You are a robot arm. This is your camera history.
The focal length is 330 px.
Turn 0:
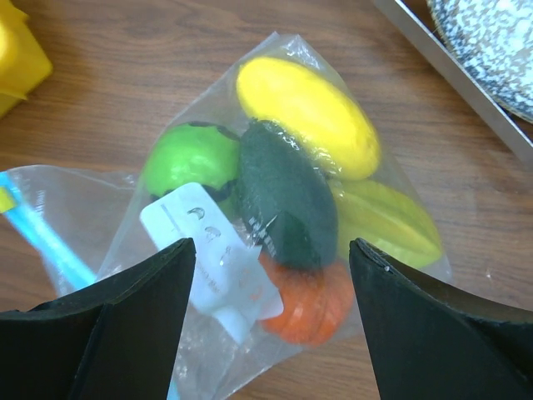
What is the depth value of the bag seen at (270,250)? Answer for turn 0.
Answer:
Approximately 17.7 centimeters.
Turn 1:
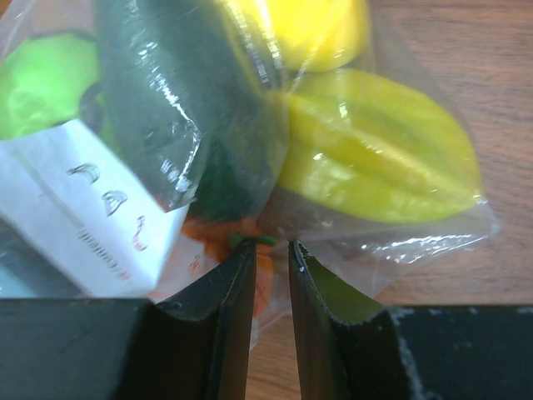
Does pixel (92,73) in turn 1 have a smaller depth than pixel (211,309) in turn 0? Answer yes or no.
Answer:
Yes.
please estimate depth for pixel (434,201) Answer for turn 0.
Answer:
Approximately 26.3 centimeters.
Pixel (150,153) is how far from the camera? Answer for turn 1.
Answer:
Approximately 11.1 centimeters.
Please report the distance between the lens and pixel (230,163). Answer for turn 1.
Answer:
Approximately 12.7 centimeters.
